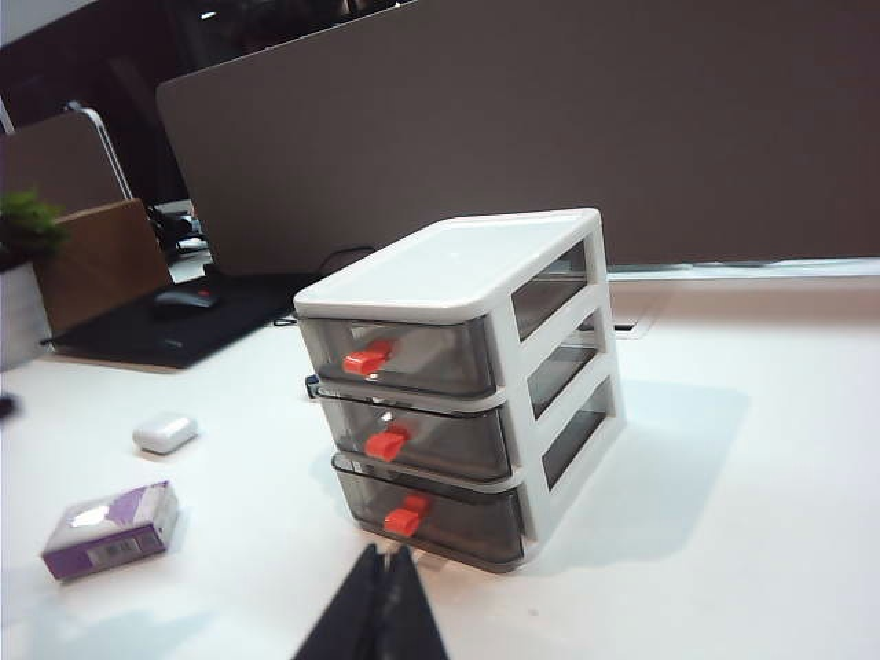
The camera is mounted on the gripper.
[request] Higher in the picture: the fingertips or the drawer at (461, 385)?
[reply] the drawer at (461, 385)
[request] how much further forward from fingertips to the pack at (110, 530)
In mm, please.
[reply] around 217 millimeters
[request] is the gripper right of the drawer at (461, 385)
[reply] nope
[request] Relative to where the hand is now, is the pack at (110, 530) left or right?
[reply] left
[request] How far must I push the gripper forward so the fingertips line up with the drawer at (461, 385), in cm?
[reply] around 18.7 centimeters
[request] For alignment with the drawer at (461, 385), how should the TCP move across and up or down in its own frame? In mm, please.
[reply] 12 millimeters right; 104 millimeters down
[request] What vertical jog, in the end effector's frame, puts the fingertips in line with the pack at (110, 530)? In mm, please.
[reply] 249 millimeters down
